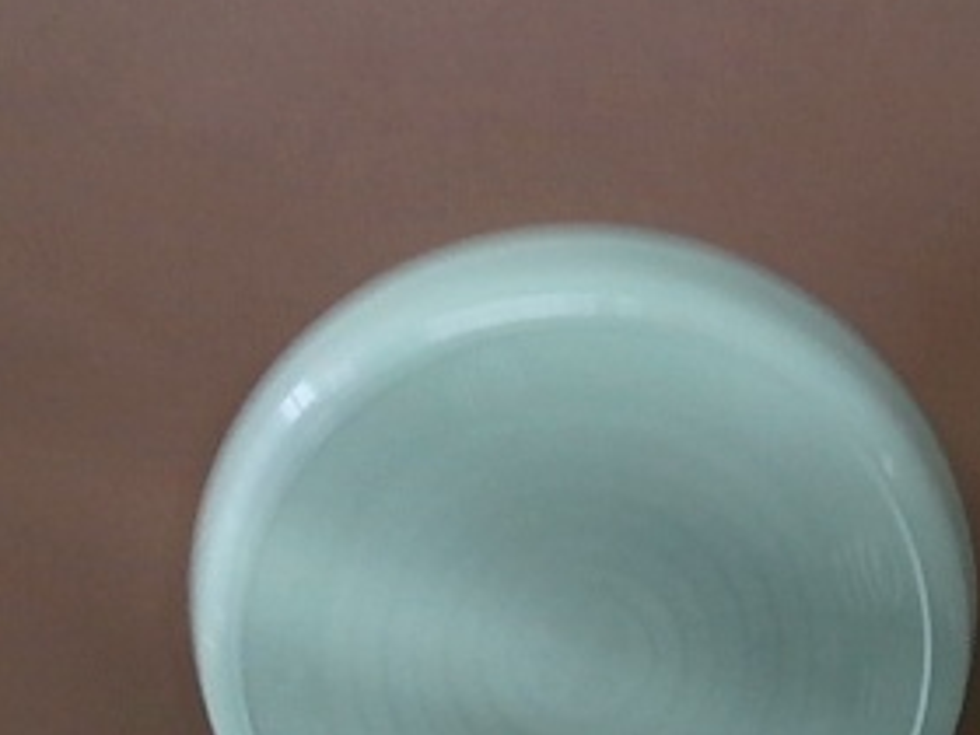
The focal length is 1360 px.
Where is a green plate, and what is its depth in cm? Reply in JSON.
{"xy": [582, 572], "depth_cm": 28.9}
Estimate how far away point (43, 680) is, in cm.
33.0
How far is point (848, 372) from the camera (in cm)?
28.9
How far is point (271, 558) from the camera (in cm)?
29.3
